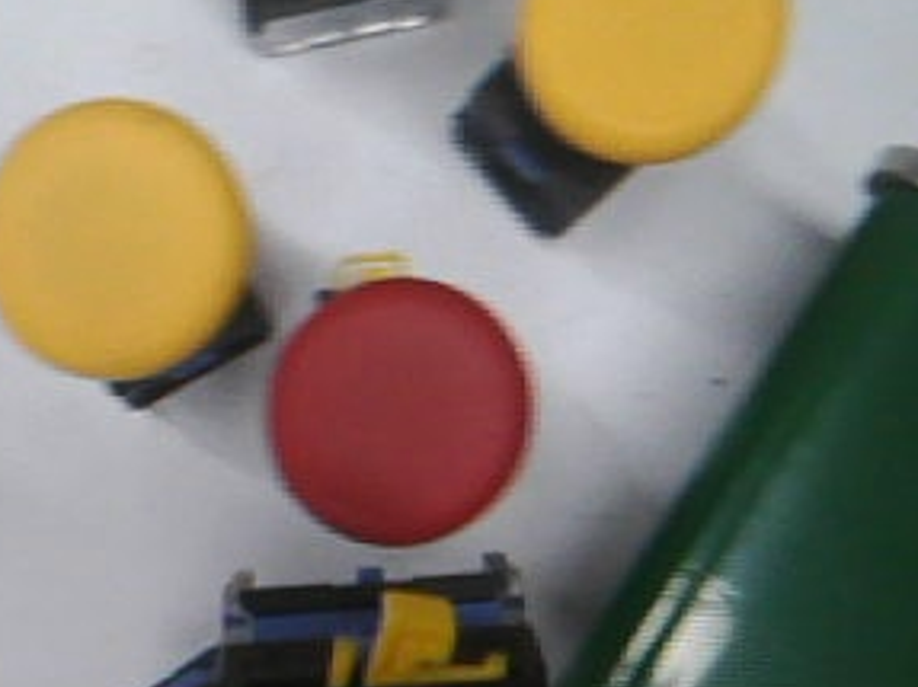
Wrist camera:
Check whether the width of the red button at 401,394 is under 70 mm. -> yes
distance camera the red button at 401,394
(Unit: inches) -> 8.7 in
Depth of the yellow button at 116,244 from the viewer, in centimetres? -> 21.8 cm
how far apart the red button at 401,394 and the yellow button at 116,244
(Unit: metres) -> 0.044 m
